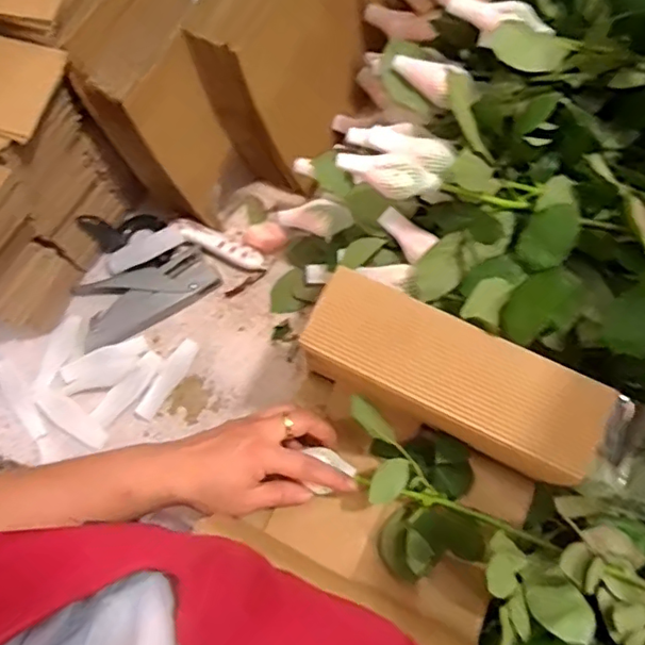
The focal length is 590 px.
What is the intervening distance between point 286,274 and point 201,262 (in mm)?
92

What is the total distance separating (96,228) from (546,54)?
0.44 m

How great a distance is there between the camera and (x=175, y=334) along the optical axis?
626 mm

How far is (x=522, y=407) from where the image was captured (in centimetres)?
40.8

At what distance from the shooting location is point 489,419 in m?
0.41

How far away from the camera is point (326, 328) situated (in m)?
0.41

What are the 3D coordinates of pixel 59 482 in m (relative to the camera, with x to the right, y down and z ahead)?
(-0.184, 0.112, 0.414)

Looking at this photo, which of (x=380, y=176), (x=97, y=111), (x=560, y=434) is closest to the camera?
(x=560, y=434)

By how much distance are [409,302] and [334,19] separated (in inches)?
13.59

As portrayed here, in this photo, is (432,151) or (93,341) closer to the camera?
(432,151)

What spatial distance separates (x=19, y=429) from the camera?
596mm

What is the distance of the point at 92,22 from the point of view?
1.525 ft

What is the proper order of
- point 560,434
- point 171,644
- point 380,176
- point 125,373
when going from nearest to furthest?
point 171,644 → point 560,434 → point 380,176 → point 125,373

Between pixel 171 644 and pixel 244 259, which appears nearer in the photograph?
pixel 171 644

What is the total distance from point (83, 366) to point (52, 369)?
0.03 metres

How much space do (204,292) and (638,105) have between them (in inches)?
17.03

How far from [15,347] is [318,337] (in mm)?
377

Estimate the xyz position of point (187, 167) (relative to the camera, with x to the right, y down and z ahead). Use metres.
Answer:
(-0.122, -0.141, 0.539)

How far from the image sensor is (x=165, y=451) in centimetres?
44.0

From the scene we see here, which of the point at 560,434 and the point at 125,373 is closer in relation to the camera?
the point at 560,434

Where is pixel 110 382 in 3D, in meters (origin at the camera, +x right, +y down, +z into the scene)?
(-0.212, 0.060, 0.591)

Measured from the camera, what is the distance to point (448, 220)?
1.597ft

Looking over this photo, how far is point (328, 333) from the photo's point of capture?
41.6 centimetres
